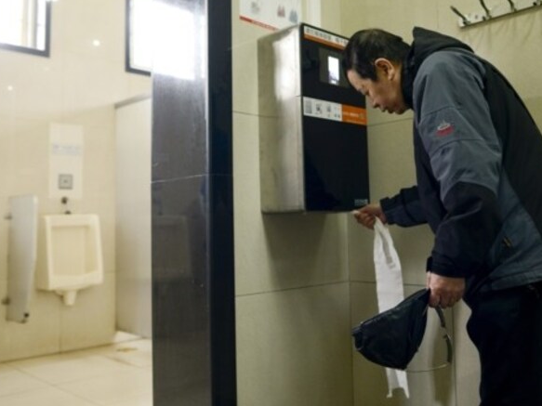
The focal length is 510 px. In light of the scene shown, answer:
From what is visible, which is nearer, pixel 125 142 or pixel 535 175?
pixel 535 175

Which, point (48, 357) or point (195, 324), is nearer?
point (195, 324)

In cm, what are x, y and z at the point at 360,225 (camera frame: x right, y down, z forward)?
(35, 9, 197)

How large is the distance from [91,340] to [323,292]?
257 centimetres

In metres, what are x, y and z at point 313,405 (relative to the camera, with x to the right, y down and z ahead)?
(0.15, 0.73, 1.84)

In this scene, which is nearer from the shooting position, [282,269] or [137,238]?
[282,269]

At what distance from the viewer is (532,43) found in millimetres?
1570

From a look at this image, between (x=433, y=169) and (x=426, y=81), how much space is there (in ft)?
0.72

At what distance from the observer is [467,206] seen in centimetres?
114

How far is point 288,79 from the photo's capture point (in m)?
1.65

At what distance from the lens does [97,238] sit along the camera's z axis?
3.68m

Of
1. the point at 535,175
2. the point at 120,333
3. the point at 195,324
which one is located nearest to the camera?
the point at 535,175

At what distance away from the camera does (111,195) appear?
401cm

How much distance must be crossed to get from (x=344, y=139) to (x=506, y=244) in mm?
690

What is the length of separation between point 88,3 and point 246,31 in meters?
2.74

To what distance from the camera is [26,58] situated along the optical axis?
359 cm

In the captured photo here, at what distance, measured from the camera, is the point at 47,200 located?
366 cm

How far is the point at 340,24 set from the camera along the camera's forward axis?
206 centimetres

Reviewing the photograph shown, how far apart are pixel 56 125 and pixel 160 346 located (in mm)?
2586

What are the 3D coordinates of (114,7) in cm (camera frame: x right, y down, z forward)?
(-125, -156, 404)

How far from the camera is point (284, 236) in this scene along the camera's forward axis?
5.82ft

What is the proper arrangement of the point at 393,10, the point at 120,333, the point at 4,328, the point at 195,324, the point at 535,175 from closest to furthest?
the point at 535,175 < the point at 195,324 < the point at 393,10 < the point at 4,328 < the point at 120,333

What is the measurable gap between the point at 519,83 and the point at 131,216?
3.04 m
